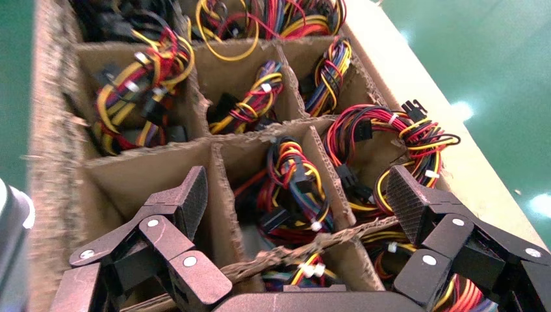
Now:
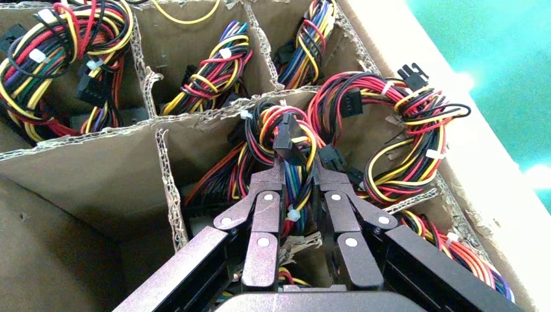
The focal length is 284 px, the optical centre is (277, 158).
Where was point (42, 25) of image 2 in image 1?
[140, 64]
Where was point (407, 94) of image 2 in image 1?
[410, 124]
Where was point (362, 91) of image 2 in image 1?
[372, 121]
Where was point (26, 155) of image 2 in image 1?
[116, 161]
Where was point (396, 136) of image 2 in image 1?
[400, 157]
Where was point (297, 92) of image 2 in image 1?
[319, 120]
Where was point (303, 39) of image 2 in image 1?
[325, 77]
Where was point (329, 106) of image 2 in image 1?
[345, 132]
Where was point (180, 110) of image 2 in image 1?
[227, 130]
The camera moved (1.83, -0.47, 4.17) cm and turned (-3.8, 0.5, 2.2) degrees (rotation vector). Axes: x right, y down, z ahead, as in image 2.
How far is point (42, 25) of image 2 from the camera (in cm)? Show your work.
Same point in image 1: (140, 64)
Lens distortion: small
Corrected for the turn = (140, 64) rotated by (3.8, -0.5, -2.2) degrees = (130, 48)
Shift in x = 130 − 42 = 88 px
Pixels from centre = 130 − 277 = -147 px
Depth = (focal length × move right − pixels from centre × move ahead) ÷ shift = (284 × 1.83 − (-147) × 4.17) ÷ 88 = (519.72 − (-612.99)) ÷ 88 = 1132.71 ÷ 88 = 12.9 cm
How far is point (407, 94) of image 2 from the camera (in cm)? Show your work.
Same point in image 1: (410, 124)
Lens distortion: small
Corrected for the turn = (410, 124) rotated by (3.8, -0.5, -2.2) degrees = (407, 100)
Shift in y = 100 − 94 = 6 px, too small to triangulate
Estimated depth ≈ 18.4 cm
